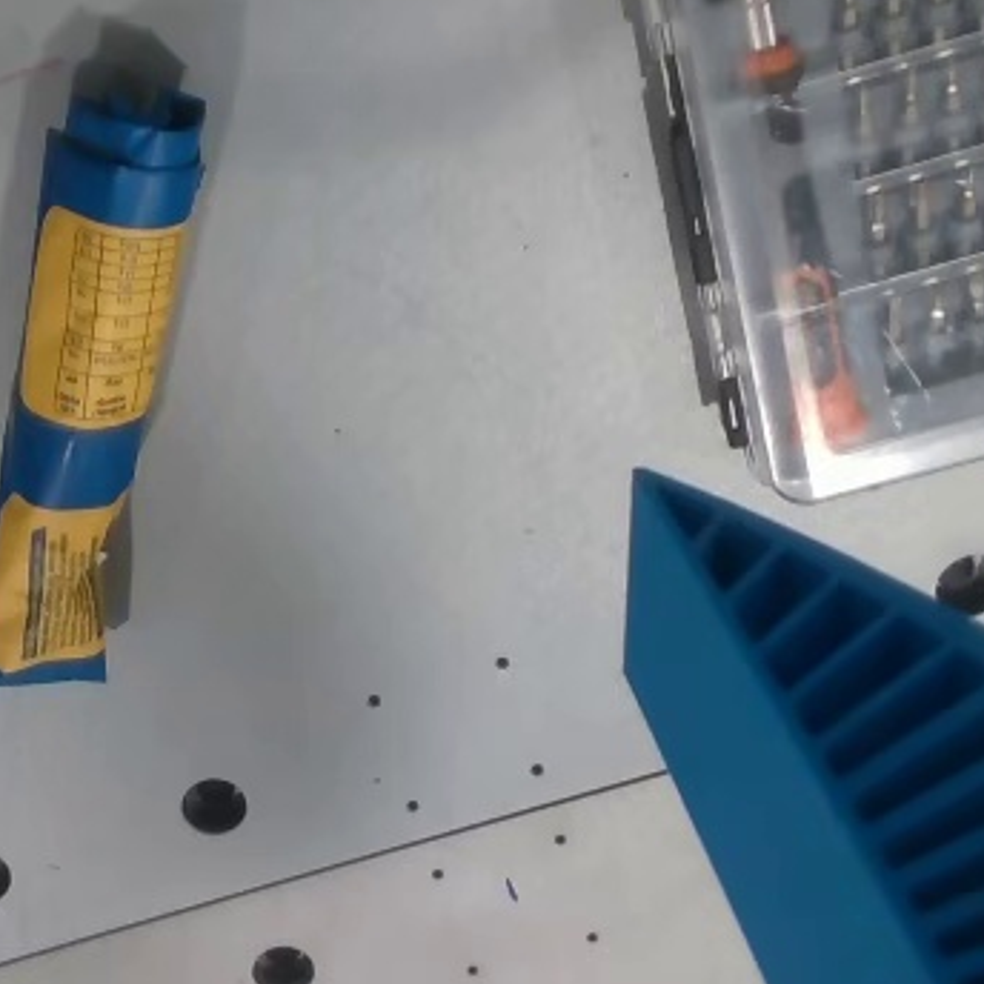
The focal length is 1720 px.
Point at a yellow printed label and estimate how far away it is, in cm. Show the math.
Position in the image: (101, 301)
Edges: (83, 426), (112, 228)
Size in the image = sqrt((112 - 83)**2 + (426 - 228)**2) = 200 px
Real size ~ 4.7 cm
Depth = focal length * real size / size in the image = 1720 * 4.7 / 200 = 40.4 cm
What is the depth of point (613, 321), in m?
0.426
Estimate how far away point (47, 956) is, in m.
0.505
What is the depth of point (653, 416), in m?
0.437
